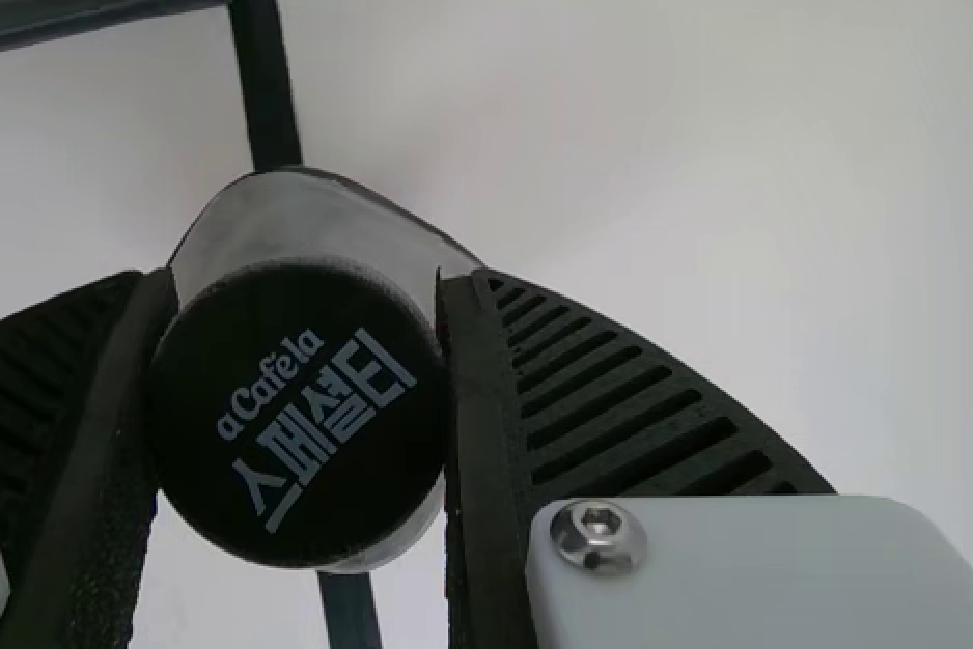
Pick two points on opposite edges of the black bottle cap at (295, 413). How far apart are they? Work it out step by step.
Actual span ~ 3.7 cm
Endpoints: (288, 564), (303, 262)
Apparent span = sqrt((303 - 288)**2 + (564 - 262)**2) = 302 px
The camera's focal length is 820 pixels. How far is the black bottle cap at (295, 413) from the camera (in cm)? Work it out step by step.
Distance = focal length * actual span / apparent span = 820 * 3.7 / 302 = 10.0 cm
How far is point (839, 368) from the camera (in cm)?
29.5
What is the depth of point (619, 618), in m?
0.057
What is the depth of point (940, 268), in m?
0.299
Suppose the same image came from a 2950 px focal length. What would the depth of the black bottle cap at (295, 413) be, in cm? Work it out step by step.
Distance = focal length * actual span / apparent span = 2950 * 3.7 / 302 = 36.1 cm
